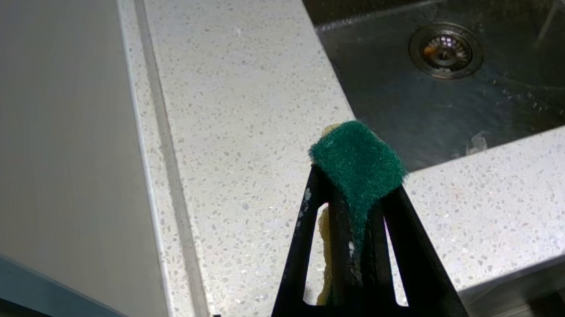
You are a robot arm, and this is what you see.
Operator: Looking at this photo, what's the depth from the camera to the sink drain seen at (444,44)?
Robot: 72.3 cm.
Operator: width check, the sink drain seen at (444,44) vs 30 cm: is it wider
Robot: No.
